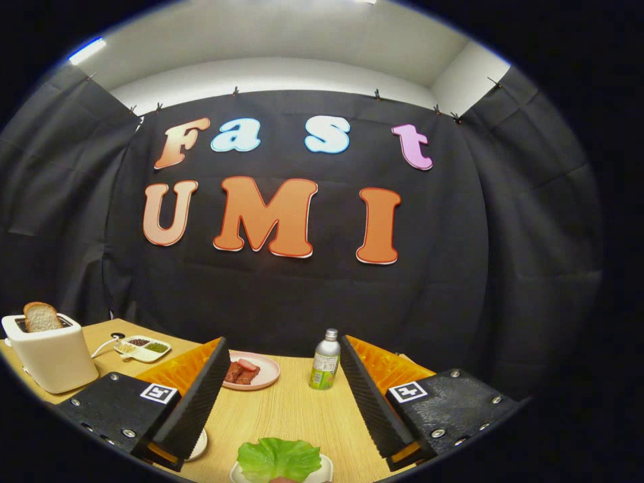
Range to the bottle at (325, 362)? I need it in cm. Use a full sentence. The camera is separated from the bottle at (325, 362) by 38.3 cm.
What is the depth value of the spot at pixel (116, 208)? I need it in cm. Use a full sentence. Measured from the camera, the spot at pixel (116, 208) is 73.3 cm away.
what depth is the wooden table at (281, 409) at
I need it in cm. Use a full sentence. From the lens, the wooden table at (281, 409) is about 30.0 cm away.
depth of the spot at pixel (104, 295)
I need it in cm. Use a full sentence. The image puts the spot at pixel (104, 295) at a depth of 64.4 cm.
Quick sanity check: the spot at pixel (385, 186) more than 40 cm out from the camera? yes
From this vantage point, how far off is the spot at pixel (279, 364)? I need it in cm. Use a full sentence. In camera coordinates, the spot at pixel (279, 364) has a depth of 50.2 cm.
What's the 3D distance the bottle at (325, 362) to the wooden table at (281, 409)? I need it in cm. Reply in plain English. Straight-line distance, the bottle at (325, 362) to the wooden table at (281, 409): 14.8 cm.
